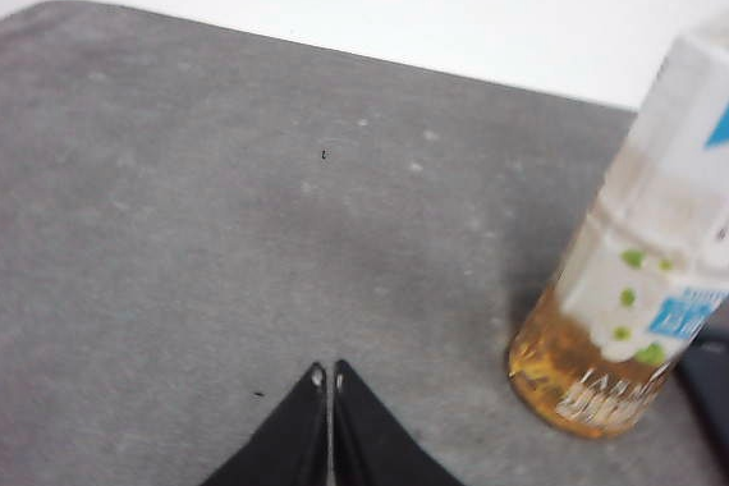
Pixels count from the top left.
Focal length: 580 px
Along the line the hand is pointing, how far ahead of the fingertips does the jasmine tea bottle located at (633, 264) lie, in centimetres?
10.2 centimetres more.
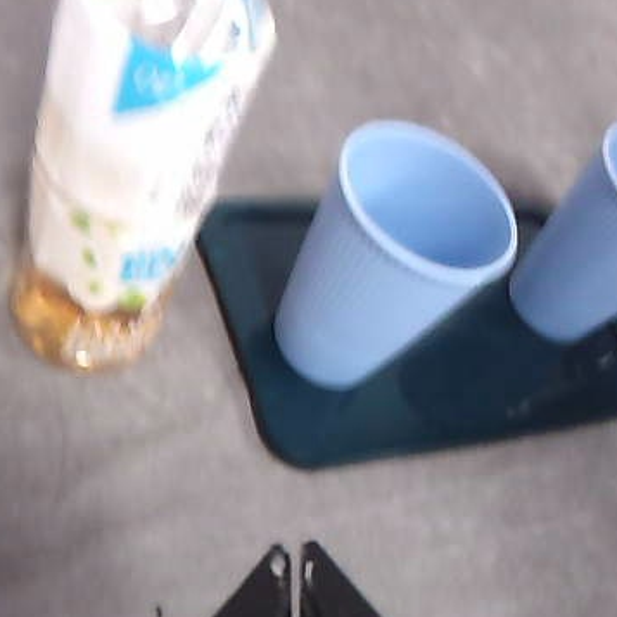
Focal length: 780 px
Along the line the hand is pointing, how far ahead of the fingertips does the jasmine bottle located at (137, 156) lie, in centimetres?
15.0 centimetres more.
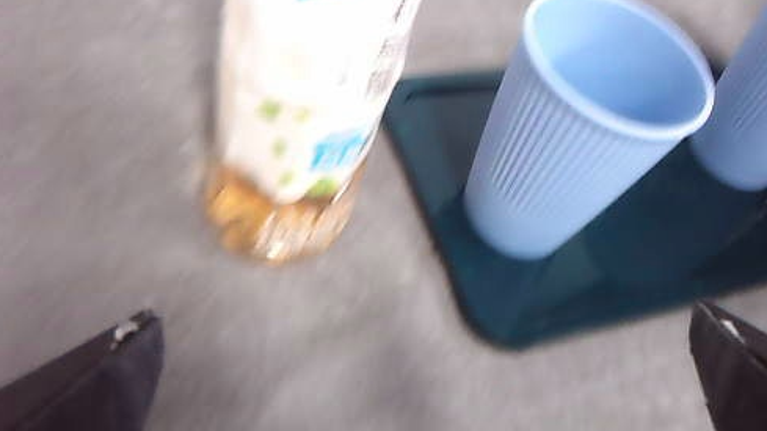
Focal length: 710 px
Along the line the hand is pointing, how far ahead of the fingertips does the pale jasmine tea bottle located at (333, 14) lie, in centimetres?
10.3 centimetres more.
